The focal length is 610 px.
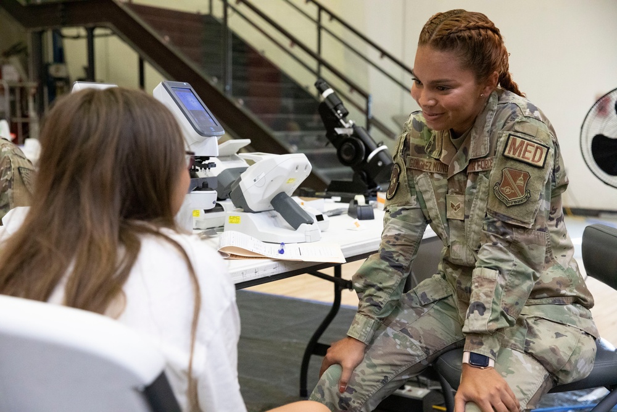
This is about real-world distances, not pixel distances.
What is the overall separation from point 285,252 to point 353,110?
153 inches

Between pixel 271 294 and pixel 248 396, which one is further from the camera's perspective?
pixel 271 294

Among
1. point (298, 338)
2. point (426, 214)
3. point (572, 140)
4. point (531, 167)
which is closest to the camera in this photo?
point (531, 167)

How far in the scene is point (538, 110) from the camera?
55.9 inches

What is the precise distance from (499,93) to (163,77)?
501 centimetres

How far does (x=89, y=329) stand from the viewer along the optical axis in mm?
602

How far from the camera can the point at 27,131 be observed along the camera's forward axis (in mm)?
7168

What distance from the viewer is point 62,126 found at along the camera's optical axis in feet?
2.63

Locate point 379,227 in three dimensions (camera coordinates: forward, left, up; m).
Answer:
(1.96, -0.23, -0.07)

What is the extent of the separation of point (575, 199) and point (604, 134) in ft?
11.1

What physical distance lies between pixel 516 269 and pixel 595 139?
173 cm

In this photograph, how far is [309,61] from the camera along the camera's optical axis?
5.64m

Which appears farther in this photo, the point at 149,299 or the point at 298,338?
the point at 298,338

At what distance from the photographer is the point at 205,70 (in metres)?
5.46

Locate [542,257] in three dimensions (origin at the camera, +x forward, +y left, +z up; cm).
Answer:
(134, -52, -11)

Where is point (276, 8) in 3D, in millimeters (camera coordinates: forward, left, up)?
(6102, 325, 1973)

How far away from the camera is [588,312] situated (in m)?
1.44

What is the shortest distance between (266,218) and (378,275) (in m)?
0.37

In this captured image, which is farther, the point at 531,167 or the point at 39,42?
the point at 39,42

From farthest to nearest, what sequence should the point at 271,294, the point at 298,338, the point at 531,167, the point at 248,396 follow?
the point at 271,294 > the point at 298,338 > the point at 248,396 > the point at 531,167

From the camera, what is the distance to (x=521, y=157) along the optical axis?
134 centimetres

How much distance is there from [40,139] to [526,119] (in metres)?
1.02

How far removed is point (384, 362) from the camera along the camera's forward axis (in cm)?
144
